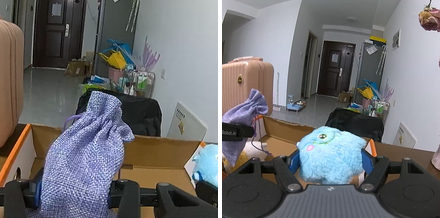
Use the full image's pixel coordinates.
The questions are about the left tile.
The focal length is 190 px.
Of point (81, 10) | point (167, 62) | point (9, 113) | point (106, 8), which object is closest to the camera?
point (9, 113)

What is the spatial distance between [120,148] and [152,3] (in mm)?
2346

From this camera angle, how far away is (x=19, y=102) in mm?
355

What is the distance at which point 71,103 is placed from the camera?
2.647 m

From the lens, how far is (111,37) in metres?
2.698

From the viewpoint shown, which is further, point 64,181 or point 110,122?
point 110,122

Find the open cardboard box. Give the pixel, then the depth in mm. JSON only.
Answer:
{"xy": [155, 151], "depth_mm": 336}

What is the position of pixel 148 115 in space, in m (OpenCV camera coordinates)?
(0.237, 0.036, 1.109)

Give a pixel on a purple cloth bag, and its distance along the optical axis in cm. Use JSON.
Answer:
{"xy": [83, 159], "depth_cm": 11.8}

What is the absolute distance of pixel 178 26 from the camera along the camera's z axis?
1449 millimetres

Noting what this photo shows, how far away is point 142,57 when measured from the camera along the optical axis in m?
2.312

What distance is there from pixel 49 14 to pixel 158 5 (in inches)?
119.70

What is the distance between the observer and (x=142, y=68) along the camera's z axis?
2207mm

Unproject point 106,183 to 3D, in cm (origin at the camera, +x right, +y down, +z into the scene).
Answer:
(0.0, 4.4, 10.6)

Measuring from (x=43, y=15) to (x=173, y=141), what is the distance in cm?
456.3

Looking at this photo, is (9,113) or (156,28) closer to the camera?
(9,113)

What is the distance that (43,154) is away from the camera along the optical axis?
311 mm

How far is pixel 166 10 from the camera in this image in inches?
64.81

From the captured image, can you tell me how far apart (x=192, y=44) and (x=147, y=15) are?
3.822 feet
